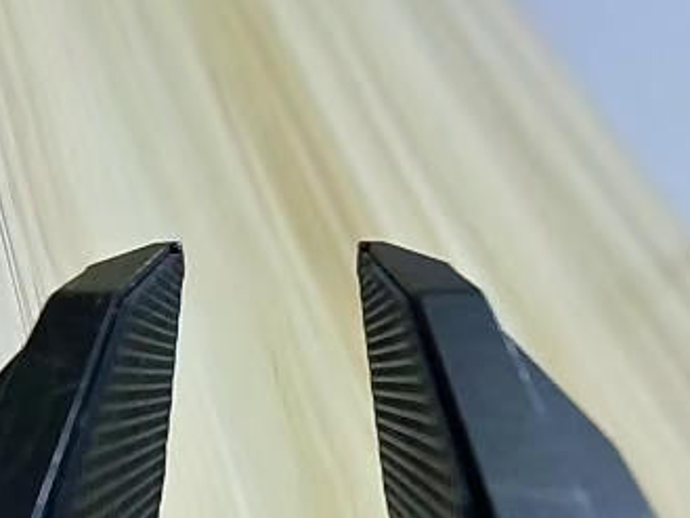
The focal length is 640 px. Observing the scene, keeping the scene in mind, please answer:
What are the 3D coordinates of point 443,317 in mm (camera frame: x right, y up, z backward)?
(11, -6, -71)

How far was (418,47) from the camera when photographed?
21.25 inches

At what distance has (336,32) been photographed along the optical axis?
442mm

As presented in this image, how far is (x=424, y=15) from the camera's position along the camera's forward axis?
0.61 m

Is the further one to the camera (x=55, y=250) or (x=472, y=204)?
(x=472, y=204)

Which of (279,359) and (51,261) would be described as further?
(279,359)

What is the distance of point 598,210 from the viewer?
0.60 m

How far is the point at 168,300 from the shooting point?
9.3cm

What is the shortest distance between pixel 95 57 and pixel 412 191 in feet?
0.63

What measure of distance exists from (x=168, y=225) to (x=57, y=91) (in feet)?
0.22

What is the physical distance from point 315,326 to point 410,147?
19.4 cm

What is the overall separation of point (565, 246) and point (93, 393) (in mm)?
466

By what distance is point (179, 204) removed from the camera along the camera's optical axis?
0.24 metres

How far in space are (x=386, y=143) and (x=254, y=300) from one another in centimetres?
18.8

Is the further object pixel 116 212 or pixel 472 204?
pixel 472 204

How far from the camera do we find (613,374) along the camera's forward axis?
0.41 metres

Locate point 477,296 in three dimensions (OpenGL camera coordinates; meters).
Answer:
(0.015, -0.004, -0.076)

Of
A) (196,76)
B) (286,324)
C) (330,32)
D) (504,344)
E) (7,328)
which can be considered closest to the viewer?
(504,344)

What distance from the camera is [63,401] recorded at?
0.06 metres

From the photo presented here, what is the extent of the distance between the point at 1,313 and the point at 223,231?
0.10 meters

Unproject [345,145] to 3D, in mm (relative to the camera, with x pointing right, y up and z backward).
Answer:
(0, 64, -355)

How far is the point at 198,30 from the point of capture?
1.055 ft

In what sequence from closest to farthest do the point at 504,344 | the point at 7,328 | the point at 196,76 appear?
the point at 504,344
the point at 7,328
the point at 196,76
